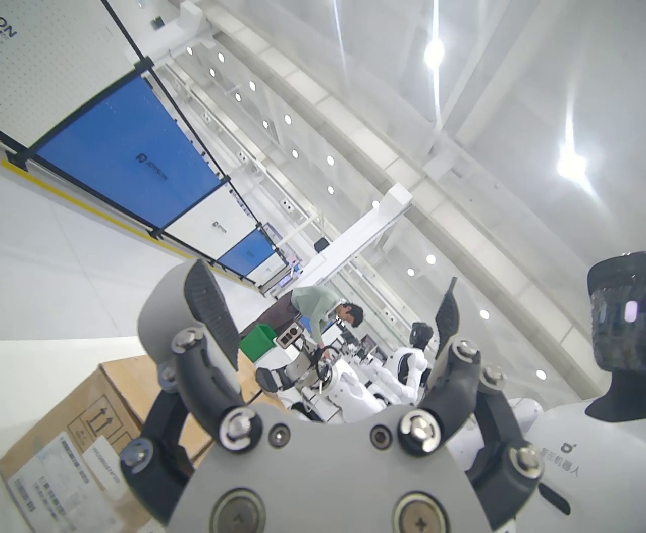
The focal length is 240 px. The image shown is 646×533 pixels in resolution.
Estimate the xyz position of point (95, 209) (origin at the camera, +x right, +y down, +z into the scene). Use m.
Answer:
(-2.084, -0.498, 2.018)

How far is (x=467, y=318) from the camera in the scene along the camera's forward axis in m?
0.095

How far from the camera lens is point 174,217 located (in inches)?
111.29

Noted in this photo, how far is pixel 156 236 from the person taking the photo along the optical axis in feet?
9.351

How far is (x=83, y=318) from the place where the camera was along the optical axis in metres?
1.215

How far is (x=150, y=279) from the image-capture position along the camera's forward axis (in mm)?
2107

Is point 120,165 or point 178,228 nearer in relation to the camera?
point 120,165

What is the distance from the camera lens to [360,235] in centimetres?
483.0

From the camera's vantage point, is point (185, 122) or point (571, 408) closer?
point (571, 408)

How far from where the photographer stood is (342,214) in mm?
6337

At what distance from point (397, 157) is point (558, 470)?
194.74 inches

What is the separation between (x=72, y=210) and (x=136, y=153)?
26.76 inches

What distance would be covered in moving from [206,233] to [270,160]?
3.803 meters

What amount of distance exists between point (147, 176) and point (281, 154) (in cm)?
479.7

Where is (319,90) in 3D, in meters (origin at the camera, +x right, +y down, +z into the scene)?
(-0.229, -3.593, 4.813)

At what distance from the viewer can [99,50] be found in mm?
1358

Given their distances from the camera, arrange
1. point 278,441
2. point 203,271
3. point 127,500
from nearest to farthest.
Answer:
1. point 278,441
2. point 203,271
3. point 127,500
